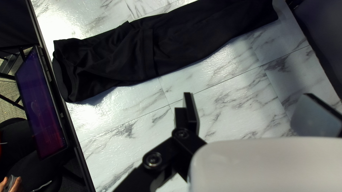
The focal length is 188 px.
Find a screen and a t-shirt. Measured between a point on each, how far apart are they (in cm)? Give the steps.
Screen: at (41, 103), depth ≈ 63.5 cm
T-shirt: at (171, 42), depth ≈ 59.0 cm
Offset in the image plane ≈ 47.8 cm
Depth offset = 63.5 - 59.0 = 4.5 cm
Total distance = sqrt(offset in the image plane^2 + depth offset^2) = sqrt(47.8^2 + 4.5^2) = 48.0 cm
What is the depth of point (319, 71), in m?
0.554
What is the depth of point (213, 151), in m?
0.075
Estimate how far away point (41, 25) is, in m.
0.645
